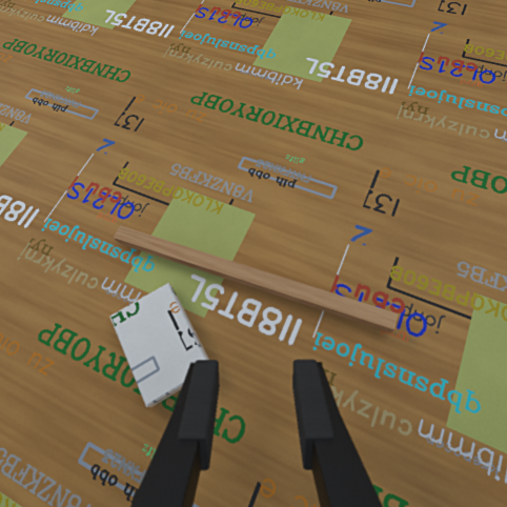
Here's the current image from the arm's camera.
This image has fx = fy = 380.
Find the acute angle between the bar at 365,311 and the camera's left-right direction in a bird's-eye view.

20 degrees

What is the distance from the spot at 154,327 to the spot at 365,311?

0.107 m

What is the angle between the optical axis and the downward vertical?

22 degrees

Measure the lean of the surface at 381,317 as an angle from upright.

90 degrees

